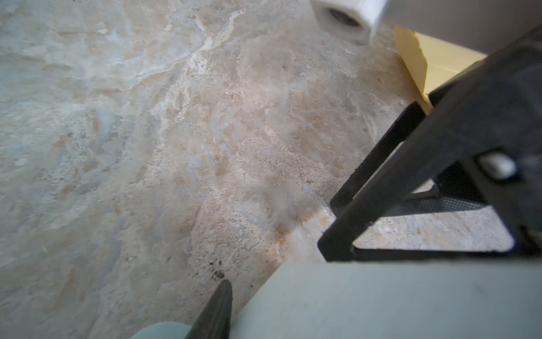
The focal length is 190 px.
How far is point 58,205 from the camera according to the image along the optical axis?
107mm

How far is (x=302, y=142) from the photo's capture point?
164 mm

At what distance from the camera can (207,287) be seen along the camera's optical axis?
10.7cm

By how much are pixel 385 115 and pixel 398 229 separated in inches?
4.64

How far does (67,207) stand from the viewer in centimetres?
10.8

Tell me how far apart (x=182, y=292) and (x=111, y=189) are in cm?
7.3

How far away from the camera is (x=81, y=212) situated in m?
0.11

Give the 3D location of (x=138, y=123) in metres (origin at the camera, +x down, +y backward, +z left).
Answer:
(-0.038, -0.138, 0.090)

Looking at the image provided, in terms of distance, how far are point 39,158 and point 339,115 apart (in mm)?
230

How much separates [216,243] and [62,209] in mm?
88

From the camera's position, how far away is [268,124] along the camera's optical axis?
0.538 feet

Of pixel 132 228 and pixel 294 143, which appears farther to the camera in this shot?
pixel 294 143

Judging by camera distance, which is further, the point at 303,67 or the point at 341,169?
the point at 303,67

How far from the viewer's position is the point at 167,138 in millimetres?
138

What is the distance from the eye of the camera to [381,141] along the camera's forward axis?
0.398 ft

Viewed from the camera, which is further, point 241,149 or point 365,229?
point 241,149

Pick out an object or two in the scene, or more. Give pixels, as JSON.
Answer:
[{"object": "blurred blue panel", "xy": [381, 299]}]

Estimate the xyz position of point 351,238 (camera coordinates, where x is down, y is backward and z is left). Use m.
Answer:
(0.023, -0.080, -0.038)
